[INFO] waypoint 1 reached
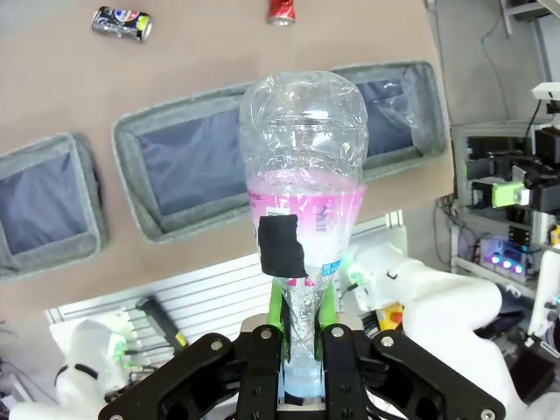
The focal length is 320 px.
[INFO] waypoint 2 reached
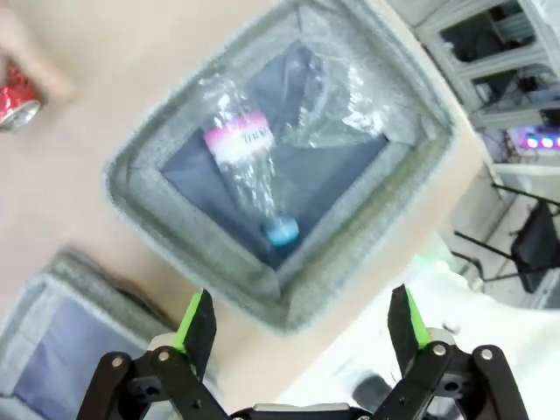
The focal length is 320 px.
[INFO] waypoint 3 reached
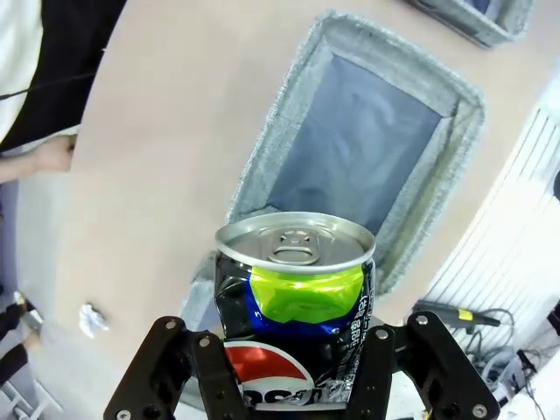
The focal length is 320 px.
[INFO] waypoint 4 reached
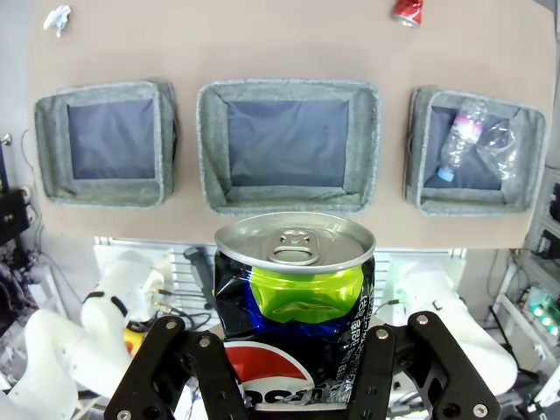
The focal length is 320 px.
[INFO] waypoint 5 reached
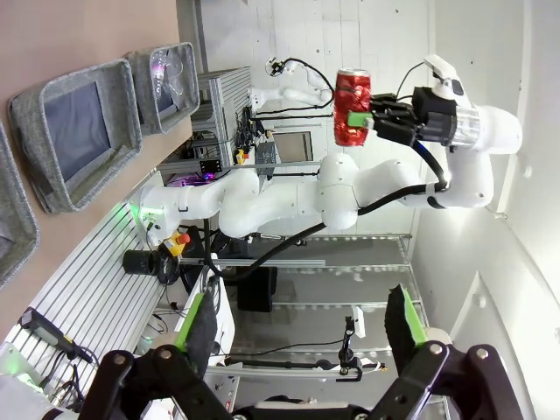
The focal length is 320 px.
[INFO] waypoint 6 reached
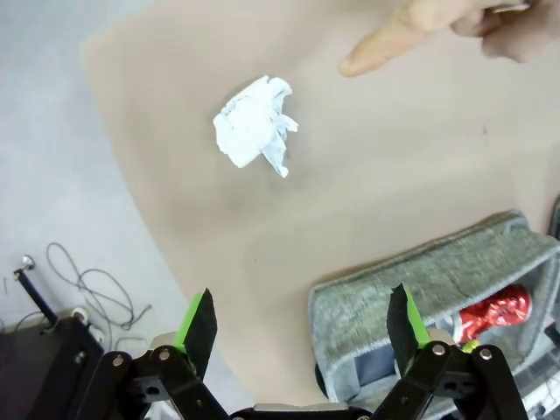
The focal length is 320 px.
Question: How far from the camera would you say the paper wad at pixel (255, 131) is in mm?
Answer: About 191 millimeters.

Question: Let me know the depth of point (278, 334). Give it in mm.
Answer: About 319 millimeters from the camera.

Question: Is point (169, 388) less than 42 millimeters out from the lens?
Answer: no

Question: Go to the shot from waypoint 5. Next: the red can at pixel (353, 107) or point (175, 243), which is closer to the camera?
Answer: Should be the red can at pixel (353, 107).

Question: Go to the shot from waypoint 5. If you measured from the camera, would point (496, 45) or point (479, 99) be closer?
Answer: The closer one is point (496, 45).

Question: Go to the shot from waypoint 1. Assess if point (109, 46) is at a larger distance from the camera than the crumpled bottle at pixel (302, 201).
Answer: yes

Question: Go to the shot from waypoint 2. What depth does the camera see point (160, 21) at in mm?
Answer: It's 270 millimeters away.

